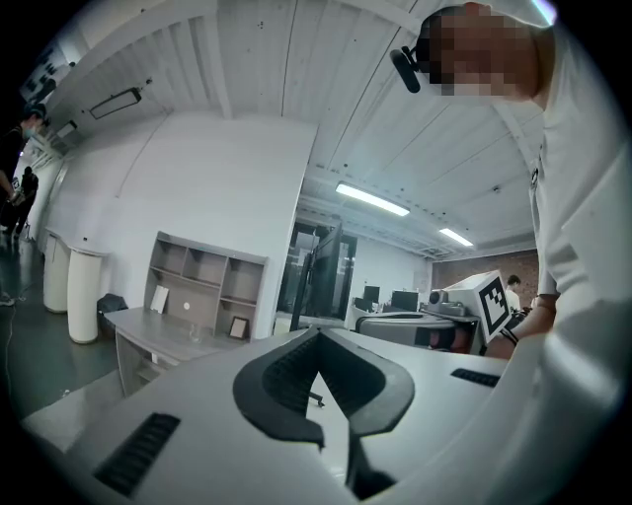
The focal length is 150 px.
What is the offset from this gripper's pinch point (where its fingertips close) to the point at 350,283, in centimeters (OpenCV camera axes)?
(88.4, 77.1, 367.0)

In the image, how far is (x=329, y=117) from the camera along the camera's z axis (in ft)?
4.27

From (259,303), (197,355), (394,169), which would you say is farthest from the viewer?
(394,169)

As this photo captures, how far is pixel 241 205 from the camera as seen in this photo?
110.0 centimetres

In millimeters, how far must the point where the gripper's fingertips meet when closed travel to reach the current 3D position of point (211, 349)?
942

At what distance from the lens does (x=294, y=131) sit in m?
1.33

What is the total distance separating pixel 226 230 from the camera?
1048mm

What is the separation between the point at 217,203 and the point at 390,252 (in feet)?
14.02

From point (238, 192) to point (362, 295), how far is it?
11.775 feet

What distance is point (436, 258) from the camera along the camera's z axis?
395.3 centimetres

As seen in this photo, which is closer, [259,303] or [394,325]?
[394,325]

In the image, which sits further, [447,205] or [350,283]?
[350,283]

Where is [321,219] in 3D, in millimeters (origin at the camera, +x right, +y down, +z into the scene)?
(135, -798, 3565)

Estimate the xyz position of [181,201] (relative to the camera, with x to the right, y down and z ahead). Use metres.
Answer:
(-1.155, -0.434, 0.983)

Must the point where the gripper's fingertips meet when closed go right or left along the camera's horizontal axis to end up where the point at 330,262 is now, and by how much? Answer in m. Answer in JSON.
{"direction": "right", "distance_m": 0.104}

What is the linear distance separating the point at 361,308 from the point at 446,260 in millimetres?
3073

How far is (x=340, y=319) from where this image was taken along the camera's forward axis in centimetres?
374.6

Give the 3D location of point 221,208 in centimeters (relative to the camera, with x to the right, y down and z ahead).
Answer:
(-76.0, -35.3, 106.1)

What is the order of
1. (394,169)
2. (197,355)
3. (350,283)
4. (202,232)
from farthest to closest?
(350,283), (394,169), (202,232), (197,355)

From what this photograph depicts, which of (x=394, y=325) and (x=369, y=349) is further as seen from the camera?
(x=394, y=325)

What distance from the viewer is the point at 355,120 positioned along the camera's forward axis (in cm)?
127.1

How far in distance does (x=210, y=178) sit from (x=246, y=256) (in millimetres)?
802

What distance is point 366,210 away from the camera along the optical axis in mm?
2976

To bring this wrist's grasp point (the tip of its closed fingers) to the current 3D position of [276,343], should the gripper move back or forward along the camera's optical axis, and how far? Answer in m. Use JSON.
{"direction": "back", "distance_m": 0.025}

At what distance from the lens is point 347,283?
3879mm

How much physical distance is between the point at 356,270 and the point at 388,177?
2.43 m

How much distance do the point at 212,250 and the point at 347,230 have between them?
331.6 centimetres
